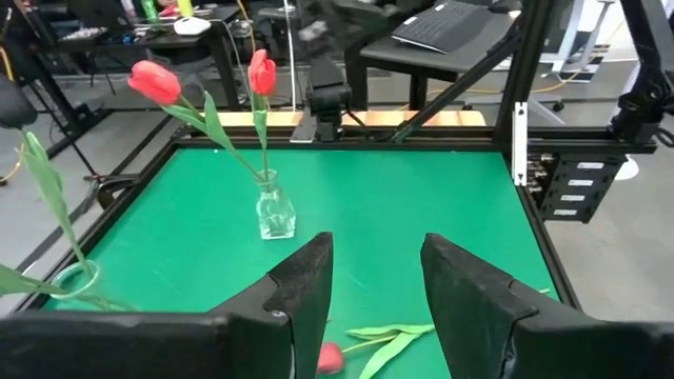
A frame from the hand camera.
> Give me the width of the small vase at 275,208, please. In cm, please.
5.2
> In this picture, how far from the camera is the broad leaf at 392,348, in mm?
397
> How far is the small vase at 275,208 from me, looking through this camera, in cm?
53.1
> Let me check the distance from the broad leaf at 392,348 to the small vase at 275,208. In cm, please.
26.2
